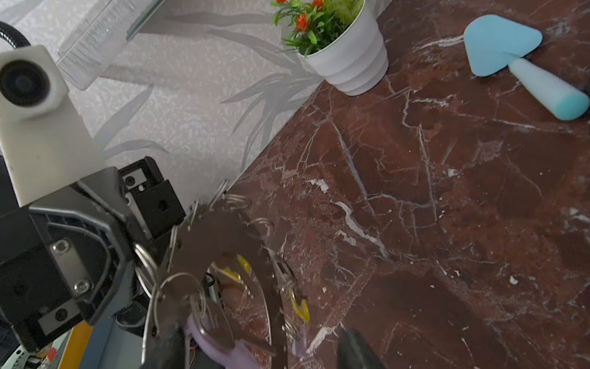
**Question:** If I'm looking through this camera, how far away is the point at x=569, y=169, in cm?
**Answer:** approx. 32.2 cm

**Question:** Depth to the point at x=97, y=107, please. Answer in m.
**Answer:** approx. 0.611 m

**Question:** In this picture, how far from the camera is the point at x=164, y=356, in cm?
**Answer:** approx. 7.9 cm

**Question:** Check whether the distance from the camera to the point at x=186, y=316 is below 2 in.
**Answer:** no

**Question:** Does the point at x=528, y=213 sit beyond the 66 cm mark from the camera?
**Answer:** no

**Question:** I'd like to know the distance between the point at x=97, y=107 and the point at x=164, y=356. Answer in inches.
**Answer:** approx. 26.6 in

